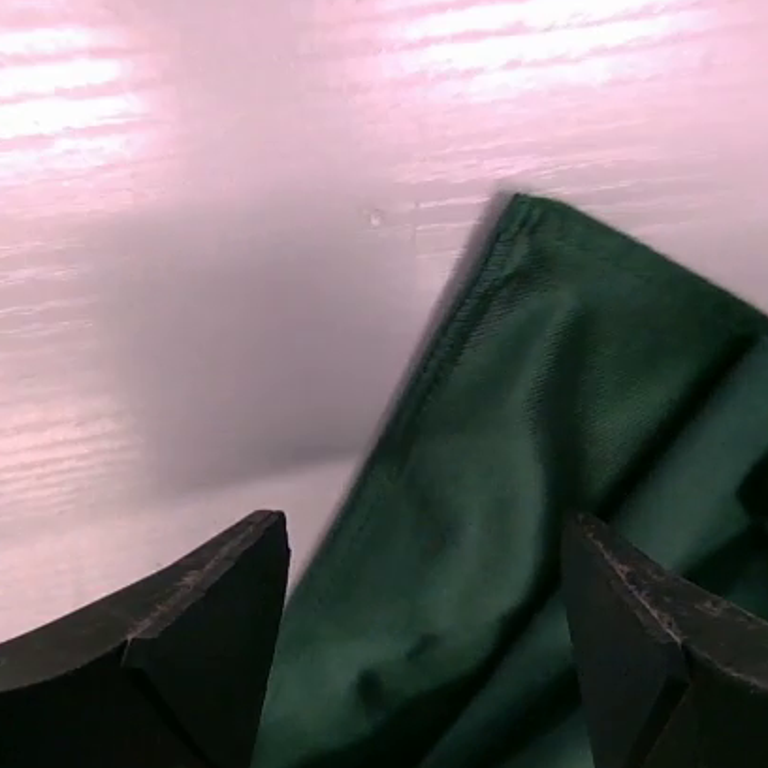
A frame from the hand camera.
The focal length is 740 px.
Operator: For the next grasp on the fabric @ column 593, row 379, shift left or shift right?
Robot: right
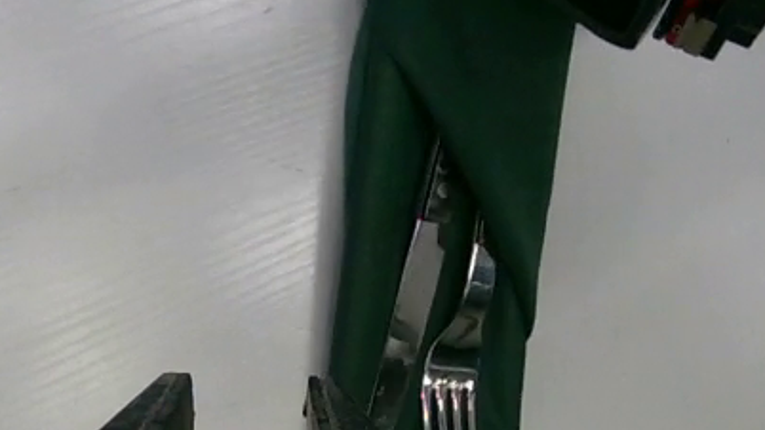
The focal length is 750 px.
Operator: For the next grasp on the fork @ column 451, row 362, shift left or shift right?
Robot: right
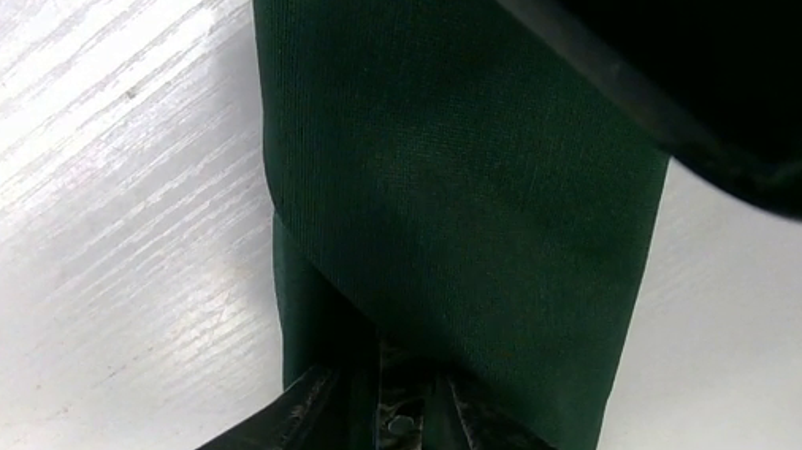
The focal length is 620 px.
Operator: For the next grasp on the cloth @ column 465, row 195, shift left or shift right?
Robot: right
